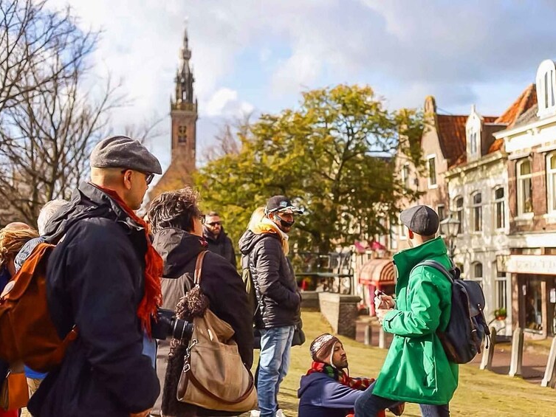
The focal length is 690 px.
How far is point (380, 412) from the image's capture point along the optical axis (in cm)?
458

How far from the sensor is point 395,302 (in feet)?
14.6

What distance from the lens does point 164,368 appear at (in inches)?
158

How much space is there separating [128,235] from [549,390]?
11.2 metres

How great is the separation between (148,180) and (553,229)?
71.1ft

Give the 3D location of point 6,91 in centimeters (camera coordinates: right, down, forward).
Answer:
(-630, -272, 1618)

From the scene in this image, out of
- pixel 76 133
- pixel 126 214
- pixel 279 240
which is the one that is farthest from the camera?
pixel 76 133

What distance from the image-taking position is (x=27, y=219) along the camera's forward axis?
1870cm

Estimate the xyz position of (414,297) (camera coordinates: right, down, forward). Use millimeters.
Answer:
(813, 532, 4119)

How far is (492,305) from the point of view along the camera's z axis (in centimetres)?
2649

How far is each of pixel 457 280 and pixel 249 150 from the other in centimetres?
2319

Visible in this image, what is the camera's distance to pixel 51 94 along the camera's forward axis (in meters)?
19.7

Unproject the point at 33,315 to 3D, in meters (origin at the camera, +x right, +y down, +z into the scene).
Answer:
(-0.87, 0.38, 2.48)

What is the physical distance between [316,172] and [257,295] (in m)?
21.6

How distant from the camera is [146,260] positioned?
2649mm

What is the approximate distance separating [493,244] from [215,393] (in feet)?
80.3

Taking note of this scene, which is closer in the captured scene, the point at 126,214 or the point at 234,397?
the point at 126,214

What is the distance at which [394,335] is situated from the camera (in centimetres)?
441

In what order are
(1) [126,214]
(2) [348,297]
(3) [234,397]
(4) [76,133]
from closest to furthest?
(1) [126,214], (3) [234,397], (2) [348,297], (4) [76,133]

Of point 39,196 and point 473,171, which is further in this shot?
point 473,171

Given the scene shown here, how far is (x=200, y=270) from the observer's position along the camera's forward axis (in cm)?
387

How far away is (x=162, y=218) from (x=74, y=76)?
52.0ft

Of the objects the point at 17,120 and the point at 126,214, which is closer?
the point at 126,214
